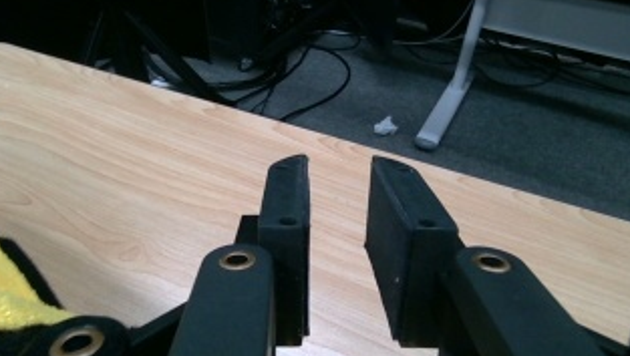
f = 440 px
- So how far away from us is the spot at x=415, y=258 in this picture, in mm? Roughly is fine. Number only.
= 73
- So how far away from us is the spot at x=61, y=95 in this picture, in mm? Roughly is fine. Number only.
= 442
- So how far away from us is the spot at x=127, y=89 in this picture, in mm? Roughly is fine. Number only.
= 451
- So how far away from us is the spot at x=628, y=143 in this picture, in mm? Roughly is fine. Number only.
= 1376
